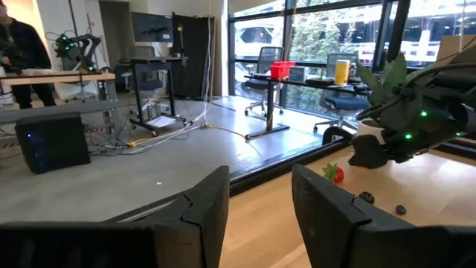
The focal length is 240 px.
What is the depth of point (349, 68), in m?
2.233
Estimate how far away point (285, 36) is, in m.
3.866
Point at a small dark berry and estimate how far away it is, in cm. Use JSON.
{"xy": [400, 209], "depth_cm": 38.4}
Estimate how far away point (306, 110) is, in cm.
375.0
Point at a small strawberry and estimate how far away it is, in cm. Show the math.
Position in the image: (335, 172)
Opposite edges: (326, 167), (341, 181)
Size in the image = √((341 - 326)² + (181 - 167)²) = 21 px
Actual size ≈ 3.9 cm
Distance from the camera = focal length · actual size / size in the image = 240 · 3.9 / 21 = 44.6 cm
